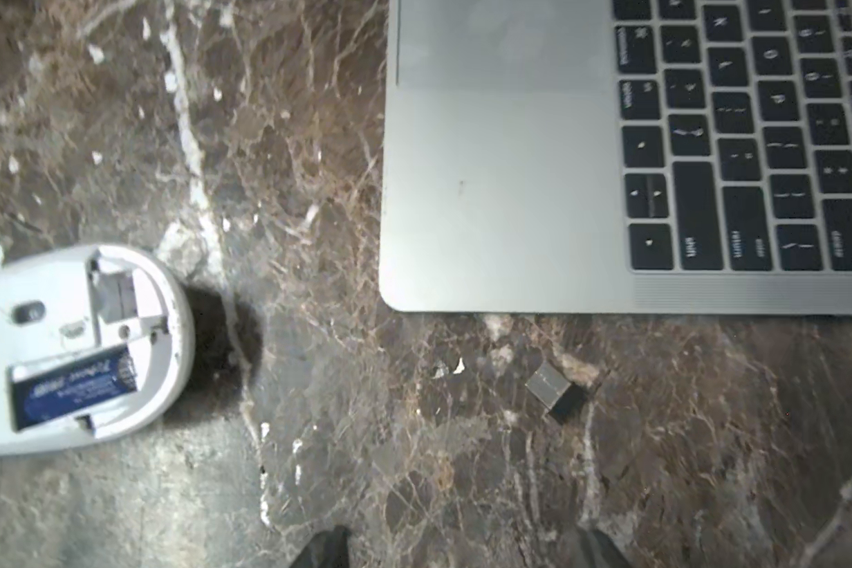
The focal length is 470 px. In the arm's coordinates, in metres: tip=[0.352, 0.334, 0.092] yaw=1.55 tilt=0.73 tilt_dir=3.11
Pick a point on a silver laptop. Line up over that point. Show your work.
Silver laptop: at (737, 96)
Spot straight below the gripper: (451, 494)
Offset right in the picture: about 0.114 m
Offset up in the picture: about 0.142 m
Picture right, in the arm's axes = (cos(yaw), sin(yaw)) = (cos(1.55), sin(1.55)) = (0.021, 1.000)
Picture up, in the arm's axes = (-sin(yaw), cos(yaw)) = (-1.000, 0.021)
Move = offset right * picture right + offset up * picture up = 0.114 * (0.021, 1.000) + 0.142 * (-1.000, 0.021) = (-0.140, 0.117) m
Goal = tip + move = (0.352, 0.334) + (-0.140, 0.117) = (0.212, 0.451) m
Distance to move = sqrt((-0.140)^2 + 0.117^2) = 0.182 m
Lined up before moving (within 0.02 m)? 0.182 >= 0.02, so no
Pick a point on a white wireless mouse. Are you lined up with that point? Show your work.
White wireless mouse: at (50, 353)
Spot straight below the gripper: (451, 494)
Offset right in the picture: about -0.127 m
Offset up in the picture: about 0.041 m
Picture right, in the arm's axes = (cos(yaw), sin(yaw)) = (cos(1.55), sin(1.55)) = (0.021, 1.000)
Picture up, in the arm's axes = (-sin(yaw), cos(yaw)) = (-1.000, 0.021)
Move = offset right * picture right + offset up * picture up = -0.127 * (0.021, 1.000) + 0.041 * (-1.000, 0.021) = (-0.044, -0.126) m
Goal = tip + move = (0.352, 0.334) + (-0.044, -0.126) = (0.308, 0.208) m
Distance to move = sqrt((-0.044)^2 + (-0.126)^2) = 0.133 m
Lined up (within 0.02 m)? 0.133 >= 0.02, so no
